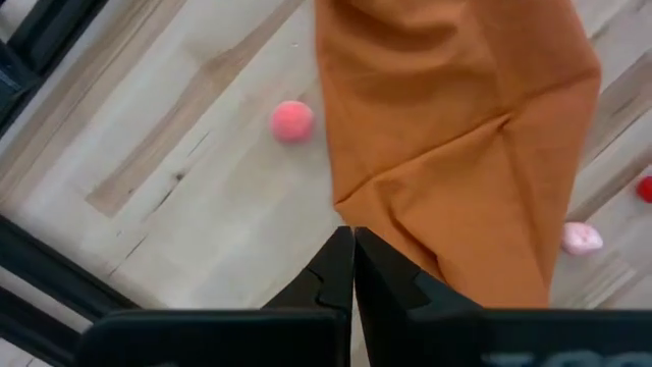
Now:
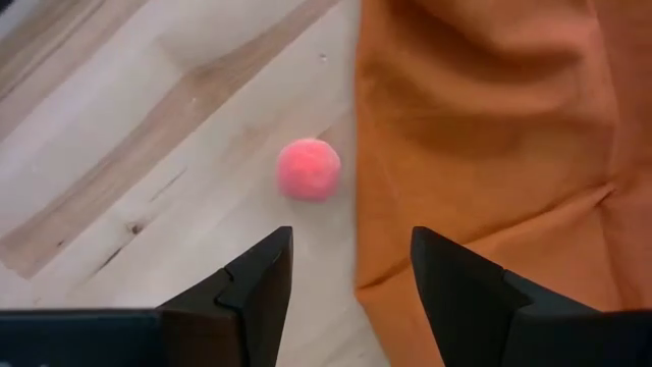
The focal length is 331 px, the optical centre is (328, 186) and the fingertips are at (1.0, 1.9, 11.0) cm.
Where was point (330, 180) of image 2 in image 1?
[308, 127]
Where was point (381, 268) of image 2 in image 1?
[349, 187]
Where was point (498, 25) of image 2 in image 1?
[402, 12]
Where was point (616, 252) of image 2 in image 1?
[515, 160]
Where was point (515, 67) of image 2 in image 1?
[421, 39]
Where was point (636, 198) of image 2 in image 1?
[524, 121]
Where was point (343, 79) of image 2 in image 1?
[310, 57]
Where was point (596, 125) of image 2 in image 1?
[483, 72]
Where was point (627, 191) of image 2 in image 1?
[518, 117]
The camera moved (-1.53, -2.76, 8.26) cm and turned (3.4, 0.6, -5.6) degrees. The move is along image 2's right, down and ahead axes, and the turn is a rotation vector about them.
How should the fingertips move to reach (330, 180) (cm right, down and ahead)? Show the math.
In image 1: (308, 127)
Lens distortion: small
Corrected for the turn = (308, 127) rotated by (-3.4, -0.6, 5.6) degrees = (310, 145)
Shift in y = 145 - 180 = -35 px
Pixels from centre = 145 - 186 = -41 px
Depth = (focal length · move down - pixels from centre · move ahead) / shift = (331 · (-2.76) - (-41) · 8.26) / (-35) = (-913.56 - (-338.66)) / (-35) = -574.9 / (-35) = 16.4 cm
Right of the camera = (x - centre x) · depth / focal length = (330 - 328) · 16.4 / 331 = 0.1 cm
Down from the camera = (y - centre y) · depth / focal length = (180 - 186) · 16.4 / 331 = -0.3 cm
Offset = (right, down, depth) - fingertips = (0.1, -0.3, 16.4) - (1.0, 1.9, 11.0) = (-0.9, -2.2, 5.4) cm
Would closing now pinch that exact spot? no
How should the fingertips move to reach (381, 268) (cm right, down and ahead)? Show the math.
In image 1: (349, 187)
Lens distortion: small
Corrected for the turn = (349, 187) rotated by (-3.4, -0.6, 5.6) degrees = (344, 209)
Shift in y = 209 - 268 = -59 px
Pixels from centre = 209 - 186 = 23 px
Depth = (focal length · move down - pixels from centre · move ahead) / shift = (331 · (-2.76) - 23 · 8.26) / (-59) = (-913.56 - 189.98) / (-59) = -1103.54 / (-59) = 18.7 cm
Right of the camera = (x - centre x) · depth / focal length = (381 - 328) · 18.7 / 331 = 3.0 cm
Down from the camera = (y - centre y) · depth / focal length = (268 - 186) · 18.7 / 331 = 4.6 cm
Offset = (right, down, depth) - fingertips = (3.0, 4.6, 18.7) - (1.0, 1.9, 11.0) = (2.0, 2.7, 7.7) cm
Would closing now pinch that exact spot? no
